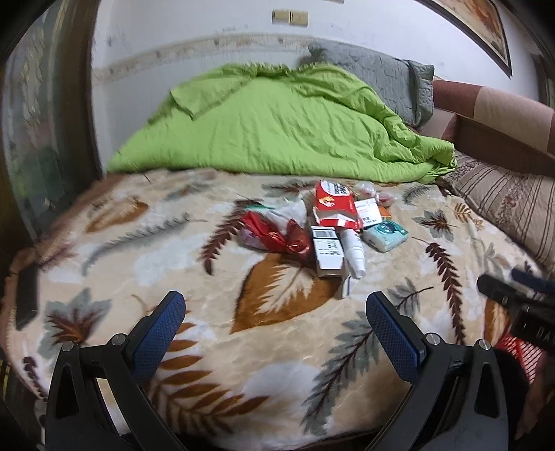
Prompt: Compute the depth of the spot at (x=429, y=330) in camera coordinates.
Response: Estimated at 19 centimetres.

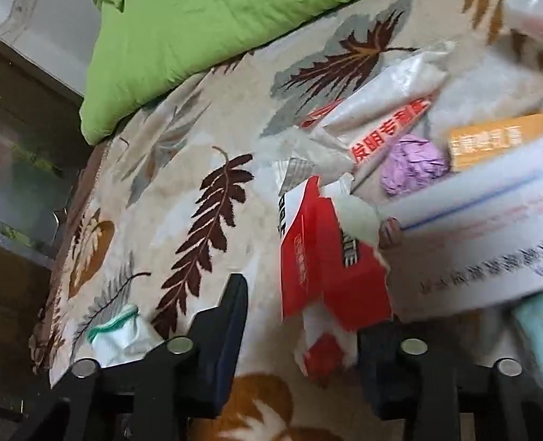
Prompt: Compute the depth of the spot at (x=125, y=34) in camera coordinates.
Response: Estimated at 42 centimetres.

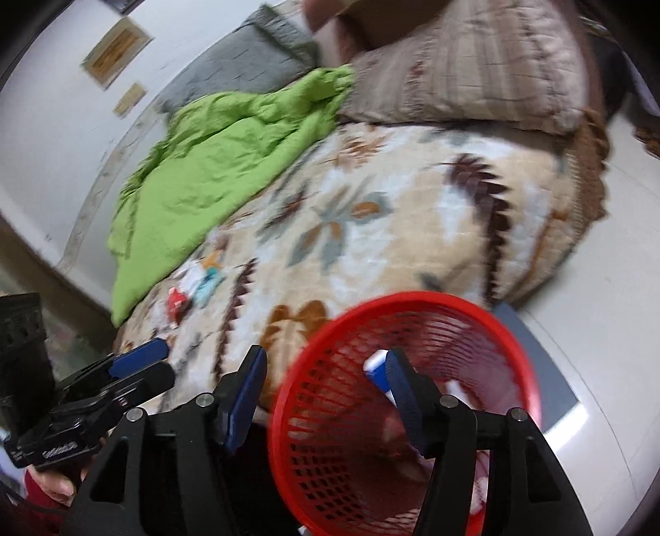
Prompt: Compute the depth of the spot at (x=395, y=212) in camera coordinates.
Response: Estimated at 27 centimetres.

